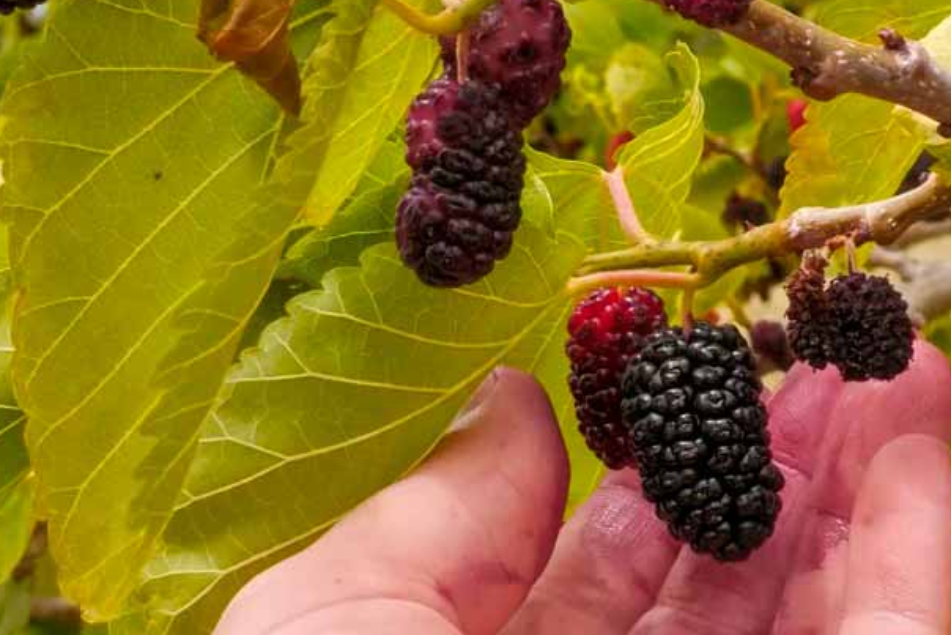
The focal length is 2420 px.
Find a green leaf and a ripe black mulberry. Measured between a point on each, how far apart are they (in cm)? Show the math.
Green leaf: at (125, 245), depth ≈ 26.5 cm
Ripe black mulberry: at (704, 440), depth ≈ 29.3 cm
Difference across the image ≈ 6.7 cm
Depth difference = 29.3 - 26.5 = 2.8 cm
Total distance = √(difference across the image² + depth difference²) = √(6.7² + 2.8²) = 7.3 cm
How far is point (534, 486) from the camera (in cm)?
31.7
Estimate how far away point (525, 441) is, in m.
0.32
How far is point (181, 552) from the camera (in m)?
0.30
